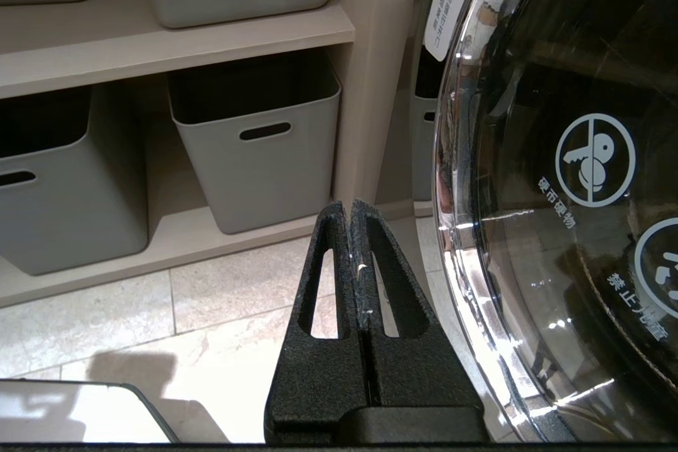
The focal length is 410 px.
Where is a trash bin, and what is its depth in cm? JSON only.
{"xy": [236, 129], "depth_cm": 58.4}
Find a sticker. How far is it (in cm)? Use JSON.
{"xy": [596, 156], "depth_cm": 22.3}
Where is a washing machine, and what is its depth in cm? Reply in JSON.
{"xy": [552, 129], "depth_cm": 24.7}
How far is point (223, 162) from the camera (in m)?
0.631
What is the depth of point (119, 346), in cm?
71.1
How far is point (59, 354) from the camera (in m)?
0.701
